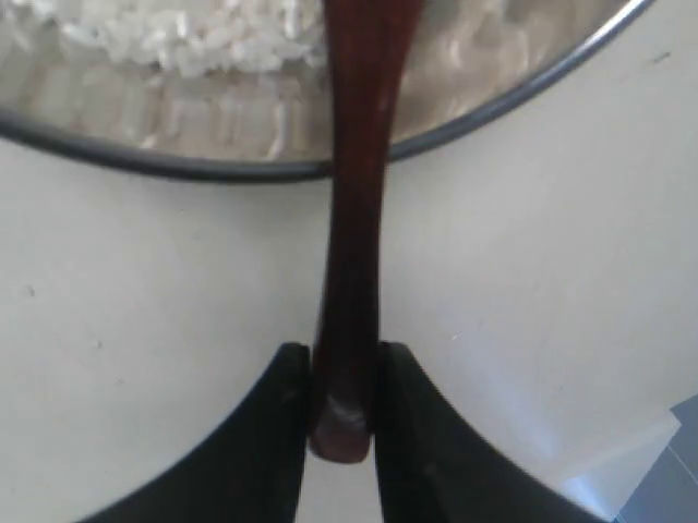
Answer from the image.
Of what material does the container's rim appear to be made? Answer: The rim appears to be made of metal.
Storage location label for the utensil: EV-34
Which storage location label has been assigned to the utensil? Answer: The assigned storage location label is EV-34.
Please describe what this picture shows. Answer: A black two-fingered gripper holds the end of a dark reddish-brown handle that extends over a metal-rimmed container of white grains, all above a pale surface.
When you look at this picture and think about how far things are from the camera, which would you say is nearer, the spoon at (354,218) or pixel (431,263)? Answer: spoon at (354,218)
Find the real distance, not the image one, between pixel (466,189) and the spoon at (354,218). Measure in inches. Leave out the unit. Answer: 4.5
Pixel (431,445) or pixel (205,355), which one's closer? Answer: pixel (431,445)
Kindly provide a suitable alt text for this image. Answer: A gripper holding a dark reddish-brown utensil over a shiny dish of white grains.
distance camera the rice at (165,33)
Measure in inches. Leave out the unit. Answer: 3.3
